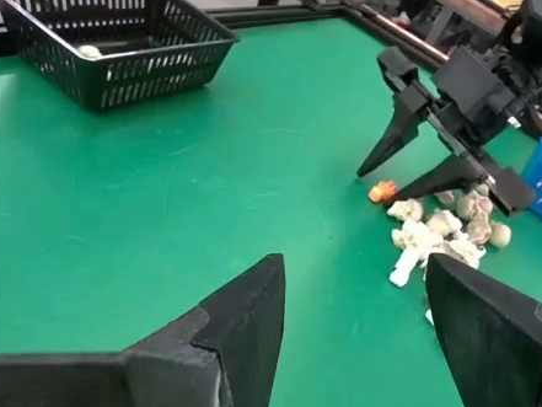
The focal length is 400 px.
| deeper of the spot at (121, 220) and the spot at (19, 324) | spot at (121, 220) |
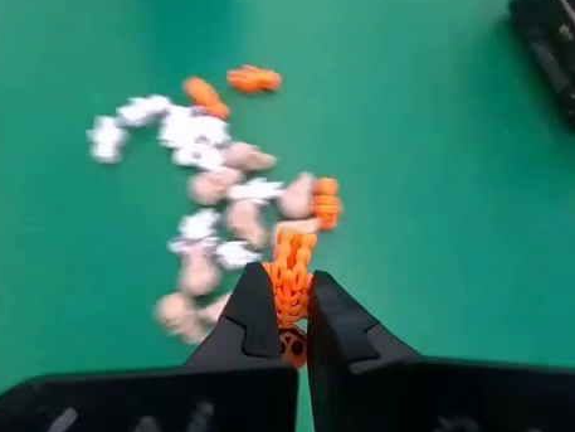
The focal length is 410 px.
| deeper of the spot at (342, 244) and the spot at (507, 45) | spot at (507, 45) |
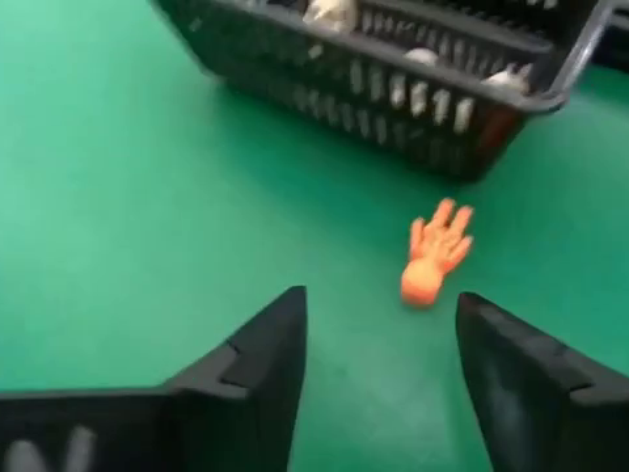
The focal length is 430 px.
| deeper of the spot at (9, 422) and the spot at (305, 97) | spot at (305, 97) |
